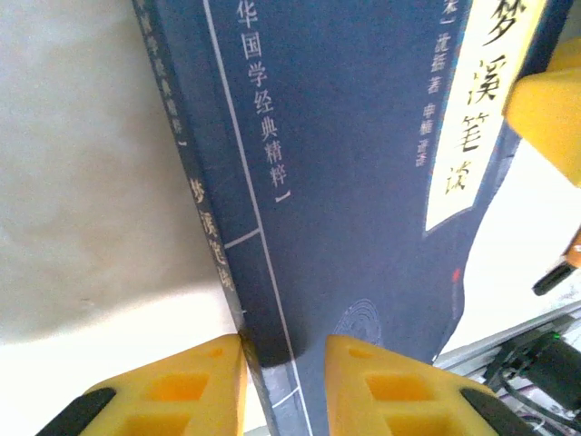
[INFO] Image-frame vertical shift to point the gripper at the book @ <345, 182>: Up.
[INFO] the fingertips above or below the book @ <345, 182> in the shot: Below.
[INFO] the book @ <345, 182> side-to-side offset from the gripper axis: Right by 16 millimeters.
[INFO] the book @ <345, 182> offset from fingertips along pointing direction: 23 millimeters.
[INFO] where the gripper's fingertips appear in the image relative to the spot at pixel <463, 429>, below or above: Above.
